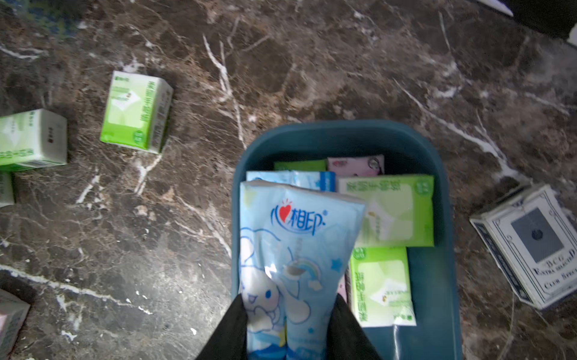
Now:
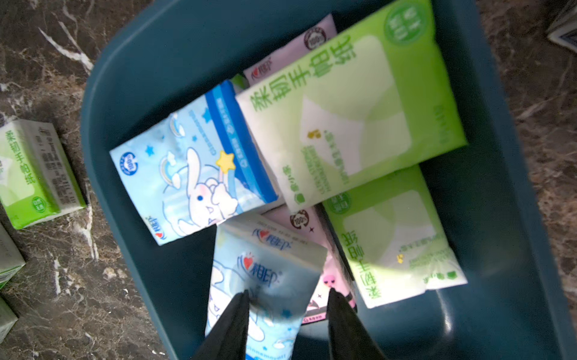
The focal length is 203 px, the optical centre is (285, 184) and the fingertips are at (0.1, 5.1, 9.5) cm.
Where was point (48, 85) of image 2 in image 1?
[185, 66]
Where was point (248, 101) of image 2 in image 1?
[345, 184]
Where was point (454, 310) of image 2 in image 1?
[402, 346]
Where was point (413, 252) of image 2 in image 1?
[392, 297]
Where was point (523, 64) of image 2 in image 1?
[456, 225]
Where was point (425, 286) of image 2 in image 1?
[393, 321]
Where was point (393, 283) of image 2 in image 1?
[376, 313]
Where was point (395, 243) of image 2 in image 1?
[383, 288]
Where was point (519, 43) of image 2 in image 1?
[457, 214]
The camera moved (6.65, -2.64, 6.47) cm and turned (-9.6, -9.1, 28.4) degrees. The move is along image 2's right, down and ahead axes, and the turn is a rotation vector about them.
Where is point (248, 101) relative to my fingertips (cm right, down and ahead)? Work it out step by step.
In image 1: (345, 184)
Lens distortion: small
Corrected for the turn = (345, 184) rotated by (9.6, 9.1, -28.4) degrees = (366, 110)
Shift in x = 366 - 248 = 118 px
Pixels from centre = 366 - 285 = 81 px
Depth = (focal length * move right - pixels from centre * move ahead) / shift = (203 * 6.65 - 81 * 6.47) / 118 = (1349.95 - 524.07) / 118 = 825.88 / 118 = 7.0 cm
Right of the camera ~ -1.3 cm
Down from the camera ~ -2.7 cm
Offset = (right, down, depth) - fingertips = (-1.3, -2.7, 7.0) - (0.1, 5.1, 9.5) = (-1.4, -7.8, -2.5) cm
Between the fingers? no
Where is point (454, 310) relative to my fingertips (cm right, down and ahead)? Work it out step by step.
In image 1: (402, 346)
Lens distortion: small, but non-square pixels can throw off triangulation
Depth by eye ~ 13.0 cm
Right of the camera ~ 10.9 cm
Down from the camera ~ 7.6 cm
Offset = (right, down, depth) - fingertips = (10.9, 7.6, 13.0) - (0.1, 5.1, 9.5) = (10.8, 2.5, 3.5) cm
Between the fingers? no
